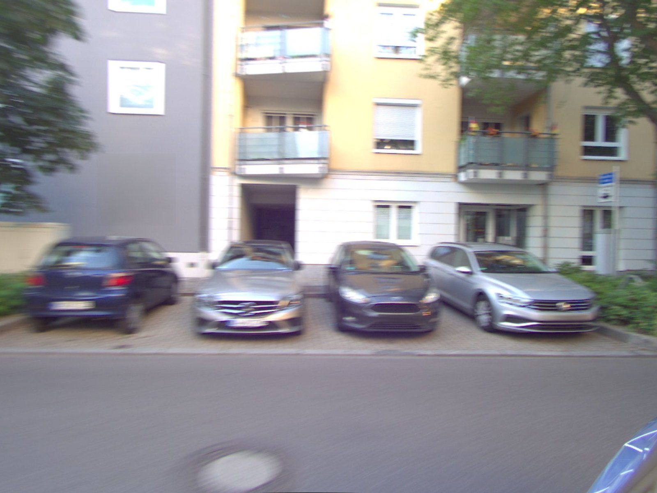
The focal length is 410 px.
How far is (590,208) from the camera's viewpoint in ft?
44.7

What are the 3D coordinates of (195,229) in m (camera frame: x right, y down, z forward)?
(-4.00, -0.48, 12.10)

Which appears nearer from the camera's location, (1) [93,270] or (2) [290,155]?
(1) [93,270]

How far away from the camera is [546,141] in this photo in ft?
39.8

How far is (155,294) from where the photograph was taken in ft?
23.7

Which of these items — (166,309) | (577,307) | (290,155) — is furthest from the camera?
(290,155)

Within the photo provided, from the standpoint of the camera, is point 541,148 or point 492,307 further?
point 541,148

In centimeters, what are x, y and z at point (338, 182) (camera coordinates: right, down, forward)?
(30, -190, 1249)

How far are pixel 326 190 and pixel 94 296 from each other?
770 cm

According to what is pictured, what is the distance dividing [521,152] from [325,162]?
567 centimetres

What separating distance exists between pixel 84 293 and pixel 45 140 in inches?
137

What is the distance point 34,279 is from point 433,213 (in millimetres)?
10393

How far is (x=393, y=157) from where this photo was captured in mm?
12658

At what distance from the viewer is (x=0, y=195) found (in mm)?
8561

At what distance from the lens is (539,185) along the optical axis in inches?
516

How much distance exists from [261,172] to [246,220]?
329 cm

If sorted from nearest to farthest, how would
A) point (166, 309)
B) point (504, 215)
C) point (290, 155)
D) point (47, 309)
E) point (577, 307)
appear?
point (47, 309) → point (577, 307) → point (166, 309) → point (290, 155) → point (504, 215)

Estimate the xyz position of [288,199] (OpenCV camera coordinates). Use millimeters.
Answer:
(-1642, -1853, 16583)

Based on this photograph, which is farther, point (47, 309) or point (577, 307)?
point (577, 307)

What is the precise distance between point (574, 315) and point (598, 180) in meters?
8.69

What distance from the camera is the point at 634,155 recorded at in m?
13.4

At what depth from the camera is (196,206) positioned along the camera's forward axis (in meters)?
12.1

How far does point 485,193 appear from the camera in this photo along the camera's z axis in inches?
510
